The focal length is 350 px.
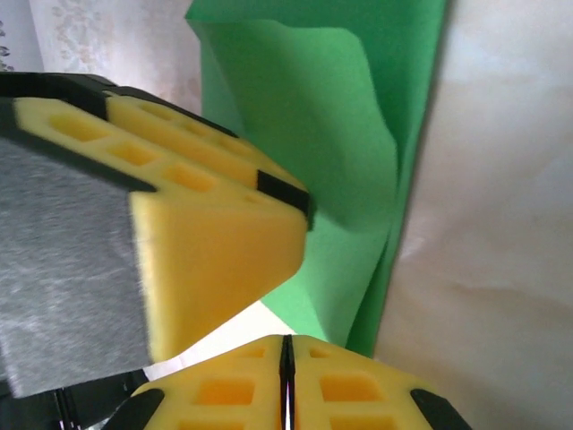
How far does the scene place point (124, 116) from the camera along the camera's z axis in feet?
0.30

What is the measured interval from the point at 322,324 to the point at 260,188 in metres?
0.04

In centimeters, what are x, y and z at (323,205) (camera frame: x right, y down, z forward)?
(1.0, -0.4, 9.4)

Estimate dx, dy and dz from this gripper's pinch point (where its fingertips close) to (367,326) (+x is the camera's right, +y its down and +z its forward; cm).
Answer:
(2.0, -0.8, -0.3)

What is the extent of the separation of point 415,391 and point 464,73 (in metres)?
0.06

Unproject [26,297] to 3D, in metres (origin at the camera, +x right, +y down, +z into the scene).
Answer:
(-0.047, 0.014, 0.063)

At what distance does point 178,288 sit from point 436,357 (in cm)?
5.8

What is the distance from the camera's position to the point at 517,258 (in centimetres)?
6.0

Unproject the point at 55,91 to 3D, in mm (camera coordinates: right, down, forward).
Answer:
(-63, -35, 95)

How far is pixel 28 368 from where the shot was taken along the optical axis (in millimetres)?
70

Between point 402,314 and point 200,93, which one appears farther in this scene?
point 200,93

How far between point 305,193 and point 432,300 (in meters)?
0.04

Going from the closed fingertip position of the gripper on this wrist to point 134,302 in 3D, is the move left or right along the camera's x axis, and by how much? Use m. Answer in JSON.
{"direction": "left", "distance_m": 0.028}

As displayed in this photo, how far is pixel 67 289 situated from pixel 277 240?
0.133 feet

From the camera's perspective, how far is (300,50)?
8.8 centimetres

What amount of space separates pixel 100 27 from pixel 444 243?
25.8cm

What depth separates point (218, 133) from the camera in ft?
0.35

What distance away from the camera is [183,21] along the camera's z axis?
13.7cm

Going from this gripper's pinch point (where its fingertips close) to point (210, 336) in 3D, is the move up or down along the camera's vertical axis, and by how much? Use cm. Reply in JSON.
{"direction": "down", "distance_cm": 2.8}

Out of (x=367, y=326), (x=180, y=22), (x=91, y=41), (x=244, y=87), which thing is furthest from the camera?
(x=91, y=41)

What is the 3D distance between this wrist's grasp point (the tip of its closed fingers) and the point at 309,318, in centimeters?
2.0

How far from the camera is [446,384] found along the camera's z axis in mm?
77

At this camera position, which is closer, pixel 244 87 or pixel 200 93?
pixel 244 87

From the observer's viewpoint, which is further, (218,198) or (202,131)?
(202,131)

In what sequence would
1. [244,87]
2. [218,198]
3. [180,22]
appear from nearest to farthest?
[218,198], [244,87], [180,22]

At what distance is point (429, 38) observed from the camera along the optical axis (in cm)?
6.3

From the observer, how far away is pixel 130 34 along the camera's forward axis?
188mm
